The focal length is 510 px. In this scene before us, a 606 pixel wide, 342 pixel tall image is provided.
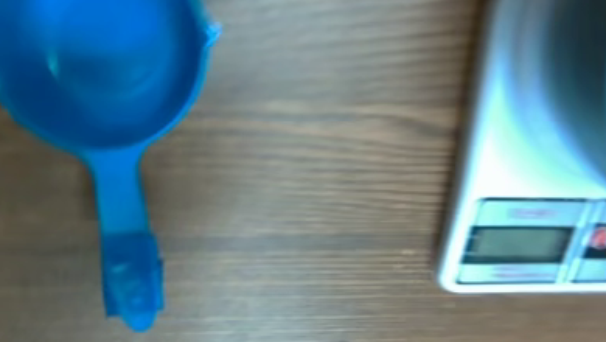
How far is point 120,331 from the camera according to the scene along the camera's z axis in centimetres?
27.6

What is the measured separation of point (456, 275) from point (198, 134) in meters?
0.165

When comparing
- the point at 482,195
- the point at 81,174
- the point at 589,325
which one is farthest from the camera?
the point at 589,325

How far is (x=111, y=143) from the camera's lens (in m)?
0.209

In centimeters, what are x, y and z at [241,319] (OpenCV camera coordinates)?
(-3.6, 8.7, 28.9)

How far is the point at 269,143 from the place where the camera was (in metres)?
0.265

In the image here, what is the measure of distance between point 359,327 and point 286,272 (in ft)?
0.200

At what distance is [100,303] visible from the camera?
0.881 ft

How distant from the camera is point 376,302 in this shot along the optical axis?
304 millimetres

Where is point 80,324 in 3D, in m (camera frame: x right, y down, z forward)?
(-0.126, 0.086, 0.269)

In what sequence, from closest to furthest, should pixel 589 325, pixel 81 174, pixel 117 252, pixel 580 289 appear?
pixel 117 252
pixel 81 174
pixel 580 289
pixel 589 325

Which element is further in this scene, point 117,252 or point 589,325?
point 589,325

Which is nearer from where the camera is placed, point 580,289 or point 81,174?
point 81,174

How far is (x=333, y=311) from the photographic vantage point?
300mm

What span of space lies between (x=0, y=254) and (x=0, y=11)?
12.8 centimetres

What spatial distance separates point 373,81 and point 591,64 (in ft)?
0.325

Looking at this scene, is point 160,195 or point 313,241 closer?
point 160,195

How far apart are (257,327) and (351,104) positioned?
5.46 inches

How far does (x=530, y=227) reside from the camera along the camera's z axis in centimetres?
28.9

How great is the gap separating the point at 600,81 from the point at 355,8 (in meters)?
0.114

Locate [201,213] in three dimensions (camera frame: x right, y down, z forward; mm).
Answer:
(-55, 23, 267)

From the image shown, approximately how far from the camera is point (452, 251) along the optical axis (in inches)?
11.26

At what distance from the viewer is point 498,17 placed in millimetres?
257
